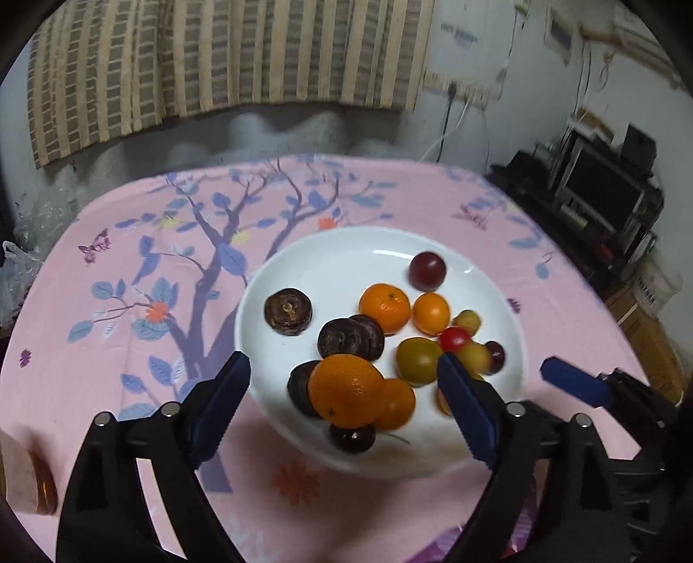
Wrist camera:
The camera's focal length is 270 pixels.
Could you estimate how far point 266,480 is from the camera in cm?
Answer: about 14.0 cm
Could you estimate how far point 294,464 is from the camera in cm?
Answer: about 15.1 cm
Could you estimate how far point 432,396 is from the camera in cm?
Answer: about 19.5 cm
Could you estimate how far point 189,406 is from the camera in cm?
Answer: about 6.9 cm
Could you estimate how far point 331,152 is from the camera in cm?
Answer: about 89.1 cm
